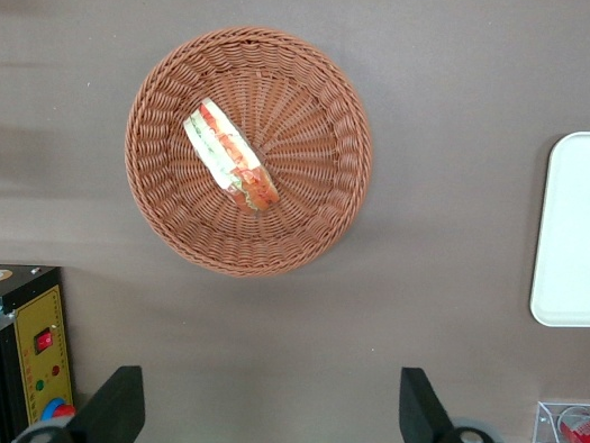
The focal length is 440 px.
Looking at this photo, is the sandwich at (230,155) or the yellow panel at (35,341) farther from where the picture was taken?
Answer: yellow panel
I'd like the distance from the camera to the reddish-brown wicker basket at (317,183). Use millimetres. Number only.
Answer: 570
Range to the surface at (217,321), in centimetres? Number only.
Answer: 63.0
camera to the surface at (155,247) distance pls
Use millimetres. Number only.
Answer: 612
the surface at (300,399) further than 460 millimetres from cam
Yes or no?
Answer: yes
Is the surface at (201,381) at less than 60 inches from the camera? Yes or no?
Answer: yes
